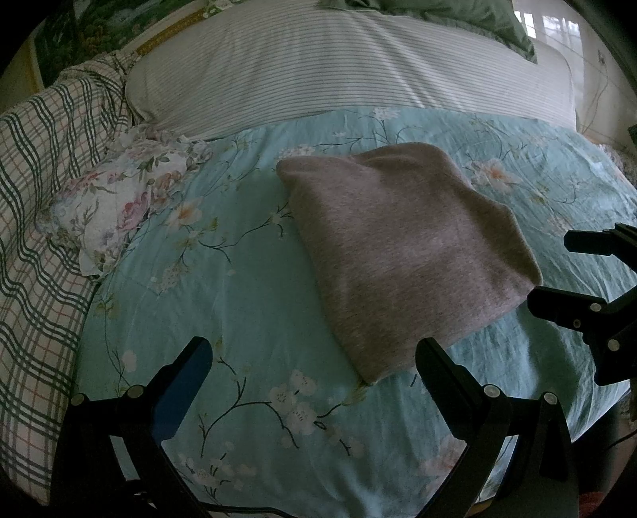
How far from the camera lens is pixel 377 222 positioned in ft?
0.802

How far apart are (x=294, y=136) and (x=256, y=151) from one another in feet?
0.286

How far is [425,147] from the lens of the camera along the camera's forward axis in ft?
0.987

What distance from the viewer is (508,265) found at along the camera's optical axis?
193 mm

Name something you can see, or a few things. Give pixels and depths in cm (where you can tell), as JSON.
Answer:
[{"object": "striped pillow", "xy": [339, 75], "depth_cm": 43.5}, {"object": "turquoise floral sheet", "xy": [247, 287], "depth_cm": 27.7}, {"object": "checked blanket", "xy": [43, 167]}, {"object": "small flowered cushion", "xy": [119, 199], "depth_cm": 37.8}]

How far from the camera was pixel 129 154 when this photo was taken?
1.390 ft

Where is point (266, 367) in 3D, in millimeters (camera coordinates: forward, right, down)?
(211, -44, 91)

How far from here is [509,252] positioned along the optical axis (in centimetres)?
19.7

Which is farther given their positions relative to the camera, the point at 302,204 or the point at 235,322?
the point at 302,204

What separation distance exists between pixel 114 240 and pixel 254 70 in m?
0.478

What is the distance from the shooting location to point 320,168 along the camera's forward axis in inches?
12.29

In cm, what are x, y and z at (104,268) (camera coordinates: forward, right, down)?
(35.3, -41.0, 0.0)

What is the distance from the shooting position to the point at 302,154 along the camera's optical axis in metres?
0.434

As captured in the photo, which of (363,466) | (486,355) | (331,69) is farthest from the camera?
(331,69)

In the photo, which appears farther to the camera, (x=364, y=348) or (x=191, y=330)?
(x=191, y=330)

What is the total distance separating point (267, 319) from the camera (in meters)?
0.244

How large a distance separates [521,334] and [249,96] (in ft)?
2.186

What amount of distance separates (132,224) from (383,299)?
498mm
